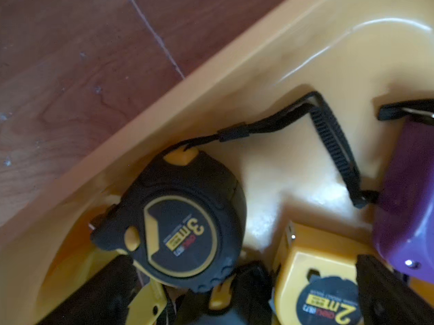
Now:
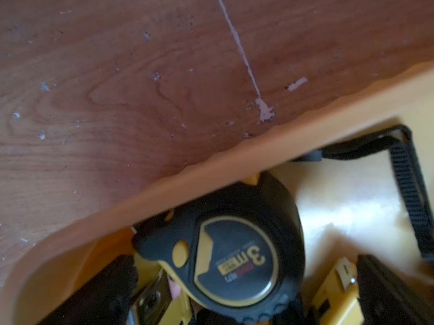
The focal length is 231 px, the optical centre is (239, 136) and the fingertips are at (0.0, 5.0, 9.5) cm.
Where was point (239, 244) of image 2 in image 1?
[180, 219]
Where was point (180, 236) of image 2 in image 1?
[128, 222]
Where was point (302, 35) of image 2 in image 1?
[216, 29]
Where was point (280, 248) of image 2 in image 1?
[214, 216]
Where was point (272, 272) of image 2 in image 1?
[212, 239]
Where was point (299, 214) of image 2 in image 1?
[244, 188]
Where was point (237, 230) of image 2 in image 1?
[175, 208]
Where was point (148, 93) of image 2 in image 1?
[94, 105]
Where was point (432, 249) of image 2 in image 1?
[358, 196]
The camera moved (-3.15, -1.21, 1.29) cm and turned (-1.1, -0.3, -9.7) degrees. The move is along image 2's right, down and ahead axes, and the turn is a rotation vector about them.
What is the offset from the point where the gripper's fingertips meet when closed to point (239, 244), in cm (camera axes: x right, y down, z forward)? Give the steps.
In image 1: (180, 219)
Lens distortion: small
With the camera's turn undone = (180, 219) rotated by (1.1, 0.3, 9.7) degrees = (169, 203)
Parallax in x = 169 − 239 = -70 px
Pixels from centre = 169 − 239 = -70 px
Depth = (focal length × move right − pixels from centre × move ahead) ÷ parallax = (231 × (-3.15) − (-70) × 1.29) ÷ (-70) = (-727.65 − (-90.3)) ÷ (-70) = -637.35 ÷ (-70) = 9.1 cm
Right of the camera ≈ 0.0 cm
Down from the camera ≈ 4.0 cm
Offset = (right, down, depth) − fingertips = (0.0, 4.0, 9.1) − (0.0, 5.0, 9.5) = (0.0, -1.0, -0.4) cm
Between the fingers? maybe
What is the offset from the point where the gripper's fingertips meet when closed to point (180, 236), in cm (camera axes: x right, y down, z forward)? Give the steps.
In image 1: (128, 222)
Lens distortion: small
With the camera's turn undone = (128, 222) rotated by (1.1, 0.3, 9.7) degrees = (118, 197)
Parallax in x = 118 − 180 = -62 px
Pixels from centre = 118 − 239 = -121 px
Depth = (focal length × move right − pixels from centre × move ahead) ÷ parallax = (231 × (-3.15) − (-121) × 1.29) ÷ (-62) = (-727.65 − (-156.09)) ÷ (-62) = -571.56 ÷ (-62) = 9.2 cm
Right of the camera ≈ -2.4 cm
Down from the camera ≈ 3.7 cm
Offset = (right, down, depth) − fingertips = (-2.4, 3.7, 9.2) − (0.0, 5.0, 9.5) = (-2.4, -1.3, -0.3) cm
Between the fingers? maybe
